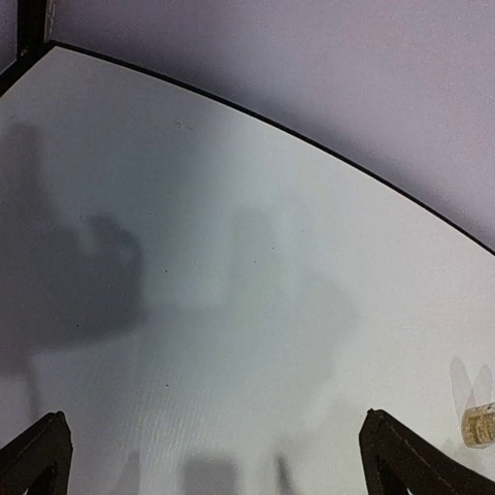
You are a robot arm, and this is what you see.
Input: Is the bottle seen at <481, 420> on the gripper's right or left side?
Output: right
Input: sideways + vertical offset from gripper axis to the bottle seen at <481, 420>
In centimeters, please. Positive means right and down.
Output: (31, 20)
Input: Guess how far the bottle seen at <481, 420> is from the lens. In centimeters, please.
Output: 28
